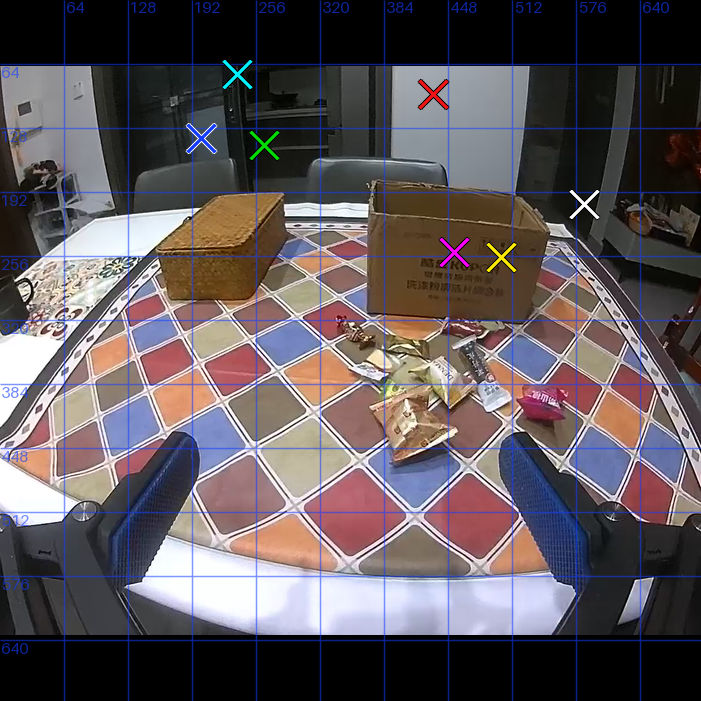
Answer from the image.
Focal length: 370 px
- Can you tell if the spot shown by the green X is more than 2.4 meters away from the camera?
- yep
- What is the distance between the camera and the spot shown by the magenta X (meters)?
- 0.42 meters
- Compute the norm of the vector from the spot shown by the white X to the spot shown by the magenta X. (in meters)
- 3.00 meters
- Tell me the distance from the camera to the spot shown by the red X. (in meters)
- 1.21 meters
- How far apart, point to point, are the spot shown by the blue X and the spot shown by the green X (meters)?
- 1.85 meters
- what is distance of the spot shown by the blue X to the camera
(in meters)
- 1.53 meters
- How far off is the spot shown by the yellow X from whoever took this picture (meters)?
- 0.41 meters
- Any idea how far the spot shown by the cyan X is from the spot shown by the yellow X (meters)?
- 1.61 meters
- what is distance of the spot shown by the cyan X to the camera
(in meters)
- 1.27 meters
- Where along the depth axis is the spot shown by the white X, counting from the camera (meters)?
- 2.47 meters
